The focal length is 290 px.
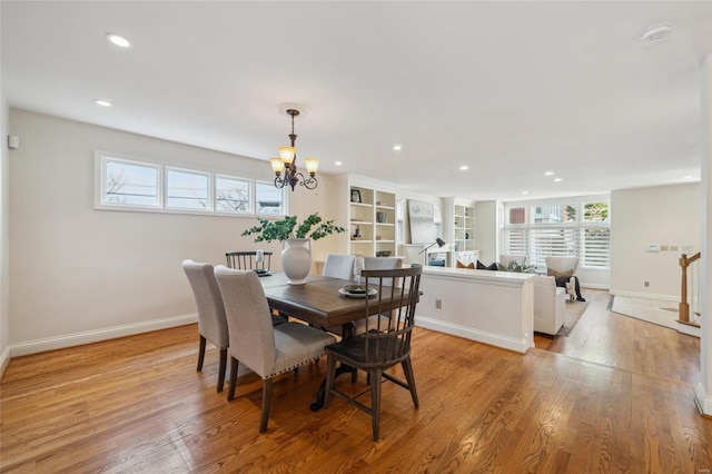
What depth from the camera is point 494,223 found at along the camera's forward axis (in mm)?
9031

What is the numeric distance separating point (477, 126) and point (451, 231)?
550 cm

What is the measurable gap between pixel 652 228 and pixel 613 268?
1.12 m

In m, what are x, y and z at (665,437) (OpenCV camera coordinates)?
(1.85, 1.20, 1.75)

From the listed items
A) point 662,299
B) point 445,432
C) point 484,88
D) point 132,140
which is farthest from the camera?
point 662,299

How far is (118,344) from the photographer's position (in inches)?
128

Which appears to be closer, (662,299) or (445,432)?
(445,432)

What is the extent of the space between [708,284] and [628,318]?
3641mm

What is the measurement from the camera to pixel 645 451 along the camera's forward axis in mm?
1639

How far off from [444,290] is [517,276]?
0.82 meters

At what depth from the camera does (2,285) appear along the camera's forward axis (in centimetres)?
261

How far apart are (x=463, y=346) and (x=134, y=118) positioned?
13.9 ft

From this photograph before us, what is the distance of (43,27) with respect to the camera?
5.61ft

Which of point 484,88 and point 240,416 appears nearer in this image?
point 240,416

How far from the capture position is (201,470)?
151 centimetres

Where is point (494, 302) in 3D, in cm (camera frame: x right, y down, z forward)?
(150, 70, 316)

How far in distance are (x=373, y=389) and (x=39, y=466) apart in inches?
71.0

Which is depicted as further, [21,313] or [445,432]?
[21,313]

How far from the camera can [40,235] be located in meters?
2.98

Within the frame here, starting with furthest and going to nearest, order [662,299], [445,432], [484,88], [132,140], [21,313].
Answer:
[662,299]
[132,140]
[21,313]
[484,88]
[445,432]

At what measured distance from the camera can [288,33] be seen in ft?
5.68

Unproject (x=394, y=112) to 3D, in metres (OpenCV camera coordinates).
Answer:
(0.37, -1.19, 2.82)

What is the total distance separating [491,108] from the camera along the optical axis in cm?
269
